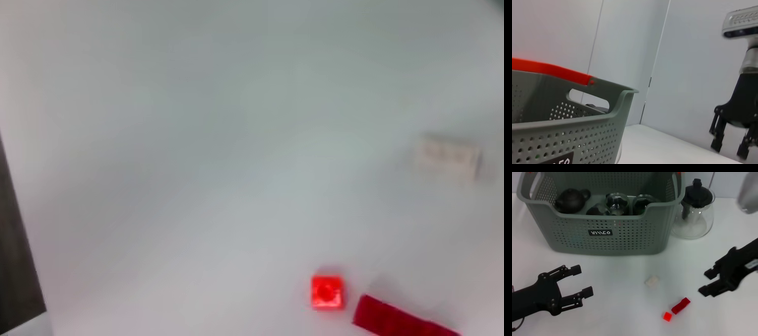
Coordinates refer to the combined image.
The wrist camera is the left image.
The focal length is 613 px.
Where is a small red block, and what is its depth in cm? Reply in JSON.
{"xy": [326, 291], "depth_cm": 32.8}
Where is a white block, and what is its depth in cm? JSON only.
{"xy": [446, 155], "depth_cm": 34.8}
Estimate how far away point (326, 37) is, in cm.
40.2
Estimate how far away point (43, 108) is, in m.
0.42
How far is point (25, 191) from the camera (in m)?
0.40
